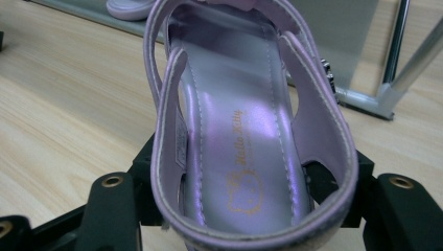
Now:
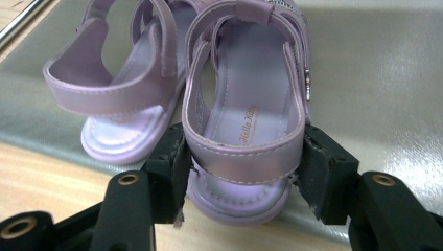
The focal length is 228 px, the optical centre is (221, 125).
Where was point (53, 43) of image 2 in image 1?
out of view
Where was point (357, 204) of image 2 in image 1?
on the gripper
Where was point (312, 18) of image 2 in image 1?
out of view
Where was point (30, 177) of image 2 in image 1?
[72, 28]
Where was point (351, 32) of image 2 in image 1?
out of view
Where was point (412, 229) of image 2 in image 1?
on the gripper
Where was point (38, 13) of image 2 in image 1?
out of view
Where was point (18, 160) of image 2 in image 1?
[67, 20]
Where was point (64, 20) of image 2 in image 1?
out of view
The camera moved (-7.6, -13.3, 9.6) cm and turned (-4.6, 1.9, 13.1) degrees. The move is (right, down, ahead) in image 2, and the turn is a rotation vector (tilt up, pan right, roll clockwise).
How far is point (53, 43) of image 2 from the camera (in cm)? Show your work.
In image 1: out of view, so can't triangulate
Estimated depth ≈ 23.3 cm
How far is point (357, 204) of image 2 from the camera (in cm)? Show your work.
In image 1: it moves with the camera, so can't triangulate
Estimated depth ≈ 6.8 cm
